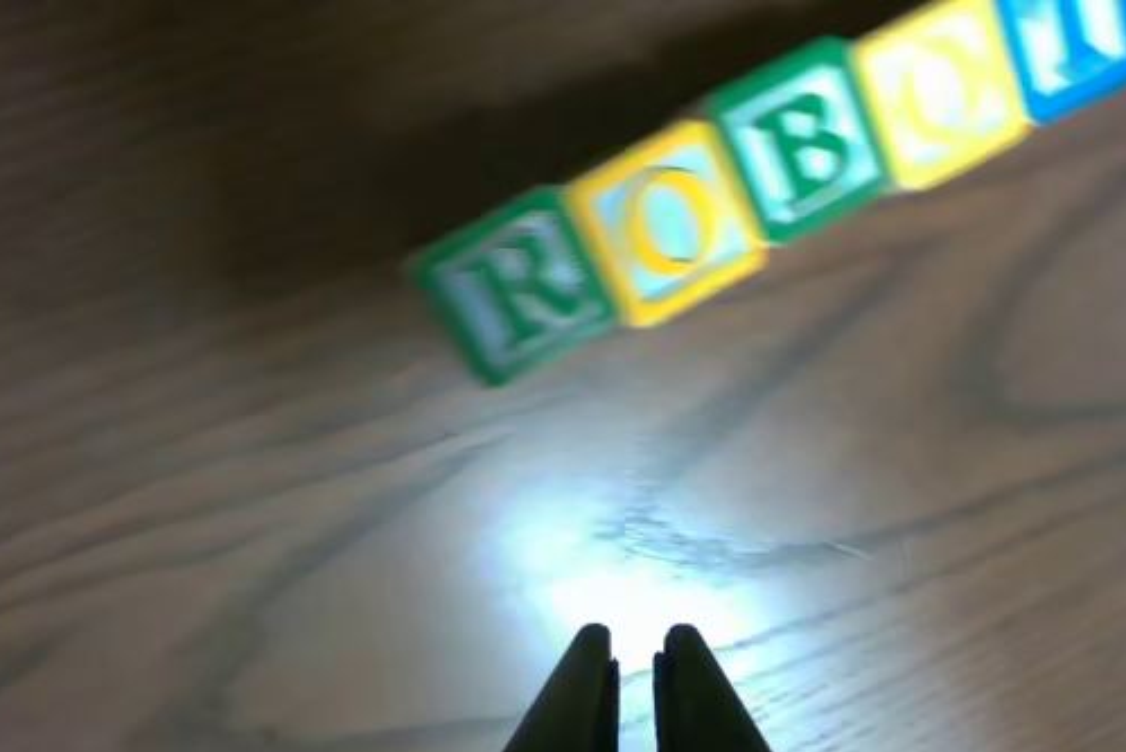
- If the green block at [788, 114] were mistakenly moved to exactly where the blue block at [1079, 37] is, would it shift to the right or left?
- right
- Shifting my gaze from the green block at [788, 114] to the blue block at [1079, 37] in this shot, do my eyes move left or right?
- right
